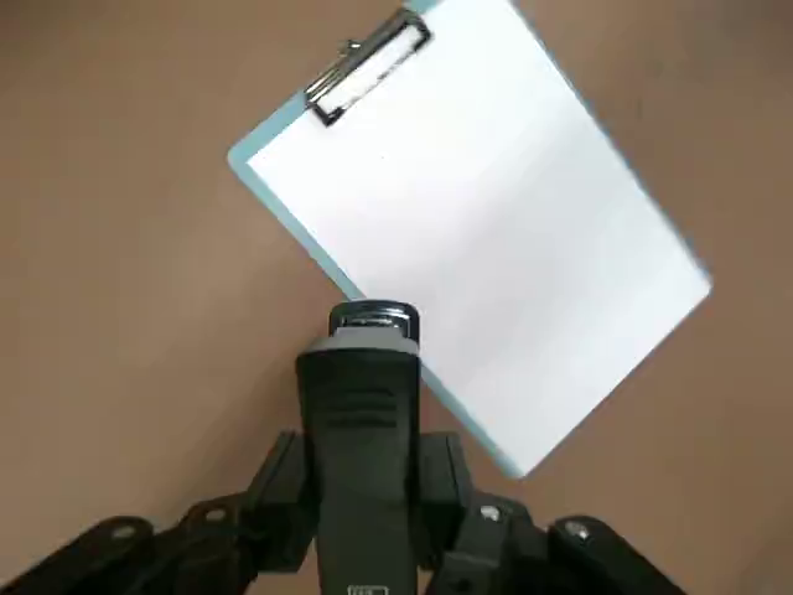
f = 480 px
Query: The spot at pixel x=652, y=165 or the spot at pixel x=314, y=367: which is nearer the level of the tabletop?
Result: the spot at pixel x=652, y=165
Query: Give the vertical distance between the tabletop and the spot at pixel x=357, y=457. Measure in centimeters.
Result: 21.3 centimeters
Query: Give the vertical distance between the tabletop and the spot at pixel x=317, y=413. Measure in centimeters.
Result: 21.3 centimeters
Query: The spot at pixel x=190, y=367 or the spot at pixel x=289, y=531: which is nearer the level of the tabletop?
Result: the spot at pixel x=190, y=367
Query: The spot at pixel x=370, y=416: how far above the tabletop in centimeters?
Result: 21.6 centimeters
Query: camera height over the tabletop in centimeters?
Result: 32.6 centimeters
